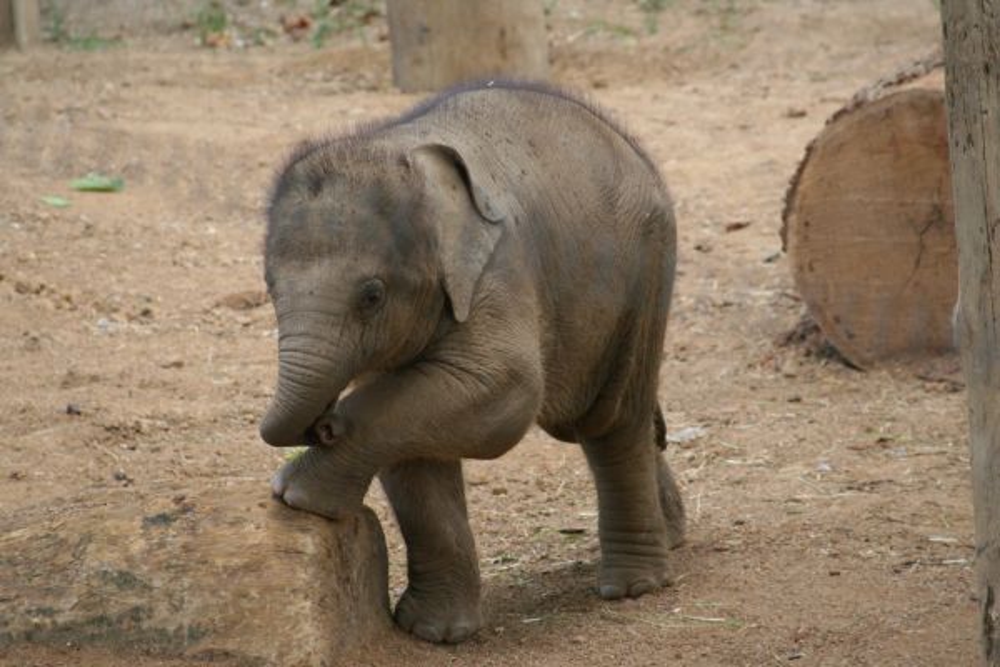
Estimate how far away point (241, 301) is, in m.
19.469
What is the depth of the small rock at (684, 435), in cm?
1557.8
